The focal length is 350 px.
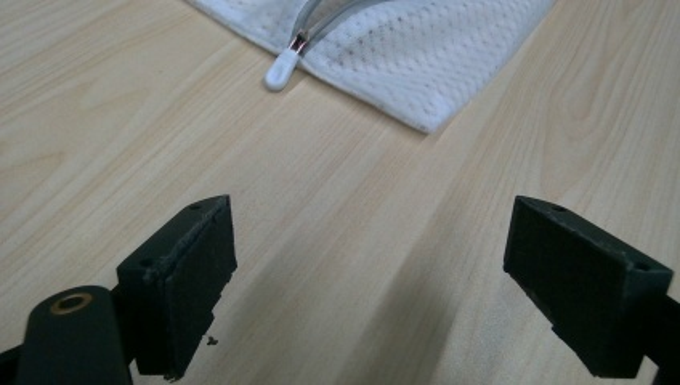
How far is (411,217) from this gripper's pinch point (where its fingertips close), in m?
0.026

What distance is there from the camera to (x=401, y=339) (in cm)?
11.3

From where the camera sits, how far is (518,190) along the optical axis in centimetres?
14.3

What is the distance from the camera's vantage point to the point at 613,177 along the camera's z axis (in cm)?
15.0

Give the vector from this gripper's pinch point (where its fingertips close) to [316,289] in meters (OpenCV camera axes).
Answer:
(-0.018, 0.025, 0.004)

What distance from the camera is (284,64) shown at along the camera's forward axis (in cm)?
16.2

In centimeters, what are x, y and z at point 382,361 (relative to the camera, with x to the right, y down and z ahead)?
(1.3, 5.3, 10.9)

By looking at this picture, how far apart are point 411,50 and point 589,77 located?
9.4 cm

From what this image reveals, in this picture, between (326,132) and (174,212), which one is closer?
(174,212)

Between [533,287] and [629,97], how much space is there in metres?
0.149

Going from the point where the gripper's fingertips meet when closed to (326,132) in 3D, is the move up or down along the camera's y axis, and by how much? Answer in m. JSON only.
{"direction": "up", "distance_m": 0.033}

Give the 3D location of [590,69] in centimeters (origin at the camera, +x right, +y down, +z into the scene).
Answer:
(13.2, -6.5, 18.1)

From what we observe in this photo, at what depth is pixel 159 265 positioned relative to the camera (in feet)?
0.199

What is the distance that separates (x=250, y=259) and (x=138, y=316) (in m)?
0.060

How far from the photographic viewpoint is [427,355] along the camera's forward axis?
4.37 inches

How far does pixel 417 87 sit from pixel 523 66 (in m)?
0.061

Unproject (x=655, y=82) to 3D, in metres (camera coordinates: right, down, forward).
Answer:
(0.165, -0.058, 0.181)

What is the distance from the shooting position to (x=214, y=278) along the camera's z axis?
3.16 inches

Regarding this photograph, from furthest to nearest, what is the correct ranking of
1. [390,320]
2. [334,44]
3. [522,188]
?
[334,44] > [522,188] > [390,320]

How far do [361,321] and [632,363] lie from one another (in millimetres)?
69

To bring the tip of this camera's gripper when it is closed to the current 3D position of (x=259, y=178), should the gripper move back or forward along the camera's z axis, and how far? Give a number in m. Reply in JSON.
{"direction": "forward", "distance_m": 0.022}

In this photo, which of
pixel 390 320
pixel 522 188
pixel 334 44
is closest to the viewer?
pixel 390 320

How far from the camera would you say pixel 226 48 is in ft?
0.546

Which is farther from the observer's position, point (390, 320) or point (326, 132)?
point (326, 132)

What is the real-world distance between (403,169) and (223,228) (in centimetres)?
8.1

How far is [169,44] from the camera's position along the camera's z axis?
165 millimetres

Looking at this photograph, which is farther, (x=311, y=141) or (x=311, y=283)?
(x=311, y=141)
